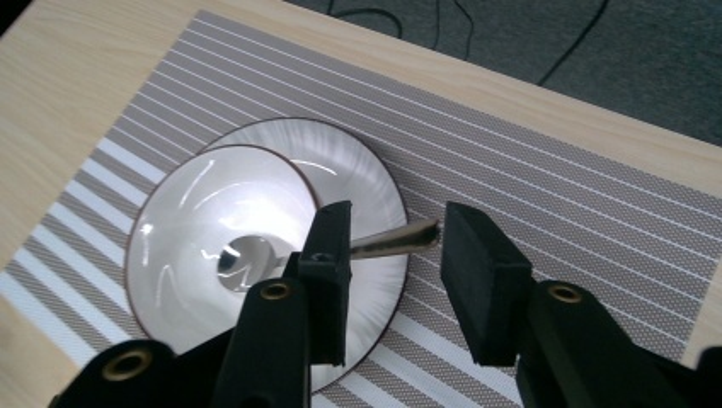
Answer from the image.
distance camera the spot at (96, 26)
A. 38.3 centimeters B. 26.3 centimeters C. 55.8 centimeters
A. 38.3 centimeters
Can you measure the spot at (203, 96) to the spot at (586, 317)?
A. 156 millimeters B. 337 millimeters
B. 337 millimeters
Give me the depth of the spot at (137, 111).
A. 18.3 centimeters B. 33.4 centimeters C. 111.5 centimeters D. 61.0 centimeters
B. 33.4 centimeters
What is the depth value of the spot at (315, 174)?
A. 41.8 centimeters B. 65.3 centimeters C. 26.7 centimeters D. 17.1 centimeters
C. 26.7 centimeters
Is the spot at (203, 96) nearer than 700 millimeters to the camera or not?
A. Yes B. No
A. Yes
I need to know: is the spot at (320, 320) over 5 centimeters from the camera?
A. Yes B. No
A. Yes
